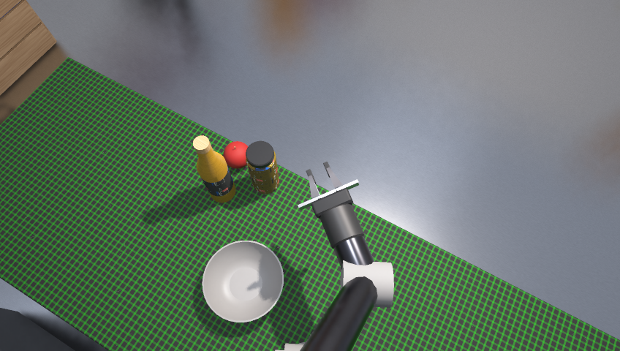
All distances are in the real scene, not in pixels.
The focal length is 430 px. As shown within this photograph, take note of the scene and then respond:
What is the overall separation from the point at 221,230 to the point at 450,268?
51.1 centimetres

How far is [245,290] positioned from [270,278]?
59 millimetres

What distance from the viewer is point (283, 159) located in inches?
67.83

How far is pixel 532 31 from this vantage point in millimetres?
2012

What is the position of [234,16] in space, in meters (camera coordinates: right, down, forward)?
(-0.356, -0.749, 2.035)

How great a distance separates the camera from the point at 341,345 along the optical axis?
1.744ft

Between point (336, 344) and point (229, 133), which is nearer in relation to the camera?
point (336, 344)

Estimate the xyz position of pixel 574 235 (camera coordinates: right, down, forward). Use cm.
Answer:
(98.0, 22.4, 160.2)

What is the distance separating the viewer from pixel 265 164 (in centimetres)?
87.0

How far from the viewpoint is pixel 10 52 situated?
5.843 ft

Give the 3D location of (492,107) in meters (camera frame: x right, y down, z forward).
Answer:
(0.774, -0.287, 1.833)

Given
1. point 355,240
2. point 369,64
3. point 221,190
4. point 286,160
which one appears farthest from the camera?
point 369,64

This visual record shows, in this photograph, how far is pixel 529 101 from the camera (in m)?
1.849

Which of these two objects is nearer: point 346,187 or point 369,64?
point 346,187

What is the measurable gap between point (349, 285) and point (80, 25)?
196.1cm

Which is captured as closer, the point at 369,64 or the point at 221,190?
the point at 221,190

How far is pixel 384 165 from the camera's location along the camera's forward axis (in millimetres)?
1716

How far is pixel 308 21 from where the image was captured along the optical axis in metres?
2.025

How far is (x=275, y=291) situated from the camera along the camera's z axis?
88.7 centimetres

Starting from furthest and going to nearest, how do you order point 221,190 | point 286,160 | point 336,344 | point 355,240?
point 286,160 > point 221,190 > point 355,240 > point 336,344

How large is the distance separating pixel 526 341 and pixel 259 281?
56.0cm

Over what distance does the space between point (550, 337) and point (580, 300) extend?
2.554 ft

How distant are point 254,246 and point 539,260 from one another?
1.156 meters
